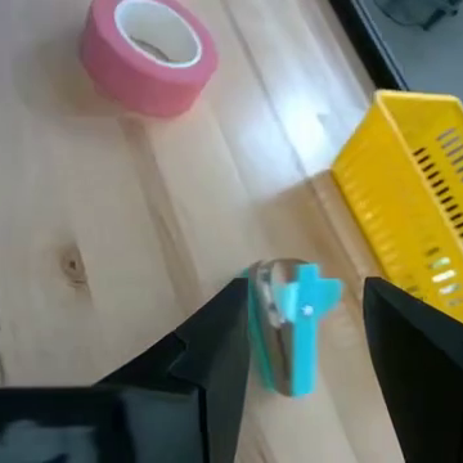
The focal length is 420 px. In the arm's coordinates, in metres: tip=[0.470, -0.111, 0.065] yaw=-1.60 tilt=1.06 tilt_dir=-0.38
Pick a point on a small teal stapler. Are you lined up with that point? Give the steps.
Small teal stapler: at (292, 327)
Spot straight below the gripper: (203, 369)
Error right in the picture ≈ 0.023 m
Error up in the picture ≈ 0.012 m
Picture right, in the arm's axes = (cos(yaw), sin(yaw)) = (cos(-1.60), sin(-1.60)) = (-0.029, -1.000)
Picture up, in the arm's axes = (-sin(yaw), cos(yaw)) = (1.000, -0.029)
Move = error right · picture right + error up · picture up = 0.023 · (-0.029, -1.000) + 0.012 · (1.000, -0.029) = (0.011, -0.023) m
Goal = tip + move = (0.470, -0.111) + (0.011, -0.023) = (0.481, -0.134) m
Distance to move = √(0.011² + (-0.023)²) = 0.025 m
Lined up (within 0.02 m)? 0.025 ≥ 0.02, so no
